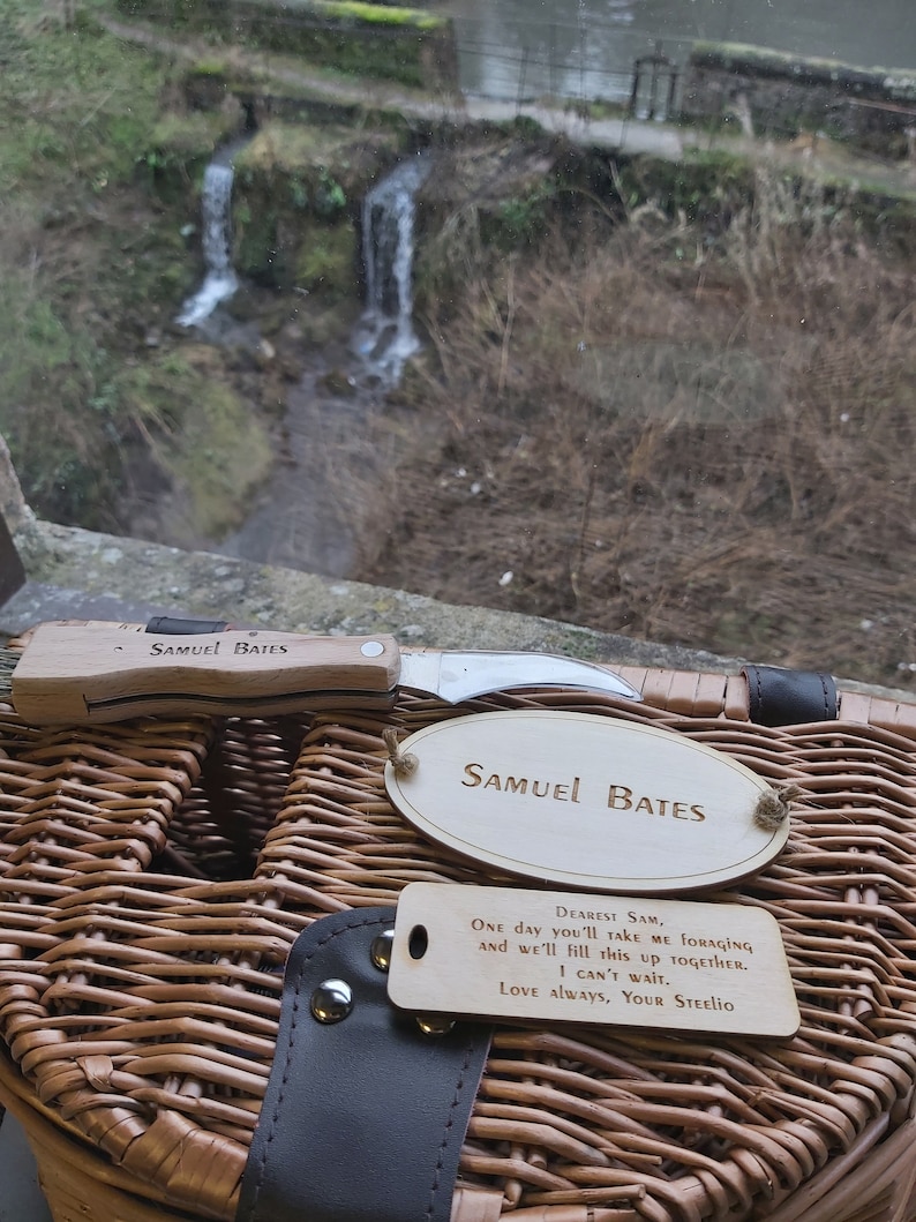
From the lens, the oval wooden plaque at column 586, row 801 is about 420mm away.
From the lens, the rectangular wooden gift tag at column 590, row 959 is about 382mm away.
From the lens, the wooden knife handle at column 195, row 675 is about 447mm away.
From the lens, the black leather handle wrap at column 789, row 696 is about 463mm away.
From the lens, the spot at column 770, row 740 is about 448mm away.
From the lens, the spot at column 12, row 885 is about 408mm away.
